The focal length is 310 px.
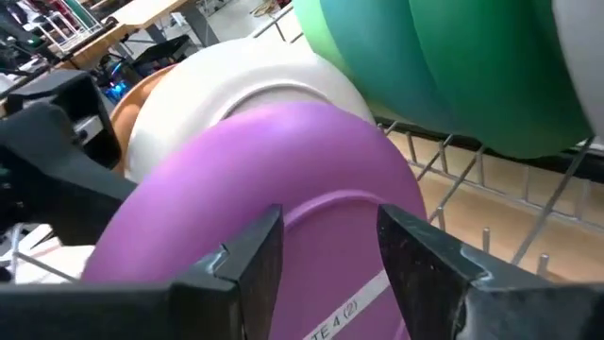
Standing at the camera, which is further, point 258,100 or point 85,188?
point 258,100

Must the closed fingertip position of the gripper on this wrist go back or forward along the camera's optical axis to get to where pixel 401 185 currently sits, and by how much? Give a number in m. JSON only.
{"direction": "forward", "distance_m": 0.032}

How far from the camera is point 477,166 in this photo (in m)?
0.285

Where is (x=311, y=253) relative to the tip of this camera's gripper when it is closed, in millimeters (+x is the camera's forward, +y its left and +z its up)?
(7, 7, -13)

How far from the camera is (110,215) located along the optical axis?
118 mm

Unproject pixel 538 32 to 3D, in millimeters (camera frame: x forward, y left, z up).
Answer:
(153, -119, 70)

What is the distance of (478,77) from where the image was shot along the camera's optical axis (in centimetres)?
17.0

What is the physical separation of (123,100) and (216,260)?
0.180 m

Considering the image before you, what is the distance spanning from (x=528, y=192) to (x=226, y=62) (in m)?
0.279

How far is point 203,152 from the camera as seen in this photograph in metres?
0.109

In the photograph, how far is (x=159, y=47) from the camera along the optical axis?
2.848 m

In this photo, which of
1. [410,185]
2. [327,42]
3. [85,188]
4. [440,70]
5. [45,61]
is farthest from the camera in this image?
[45,61]

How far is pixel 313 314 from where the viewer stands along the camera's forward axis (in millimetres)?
122

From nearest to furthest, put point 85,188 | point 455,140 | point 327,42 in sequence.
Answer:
point 85,188 → point 327,42 → point 455,140

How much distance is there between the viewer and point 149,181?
0.104 meters

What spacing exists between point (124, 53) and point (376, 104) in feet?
10.820

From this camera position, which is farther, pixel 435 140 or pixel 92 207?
pixel 435 140

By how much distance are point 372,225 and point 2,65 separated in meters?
2.659

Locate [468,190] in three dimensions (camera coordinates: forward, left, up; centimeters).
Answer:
(30.1, -16.4, -1.9)

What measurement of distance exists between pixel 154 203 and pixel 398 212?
0.261 feet

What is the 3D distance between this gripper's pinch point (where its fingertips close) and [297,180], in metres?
0.020

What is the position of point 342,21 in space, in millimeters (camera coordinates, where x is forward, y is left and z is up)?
(216, -28, 106)

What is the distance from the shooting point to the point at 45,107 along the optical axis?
0.408 ft

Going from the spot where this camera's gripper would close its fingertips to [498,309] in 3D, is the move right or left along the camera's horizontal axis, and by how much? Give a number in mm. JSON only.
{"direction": "right", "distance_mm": 22}

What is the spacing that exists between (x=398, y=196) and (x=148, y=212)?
0.102m

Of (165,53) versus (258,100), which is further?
(165,53)

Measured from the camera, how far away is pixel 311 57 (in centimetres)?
22.2
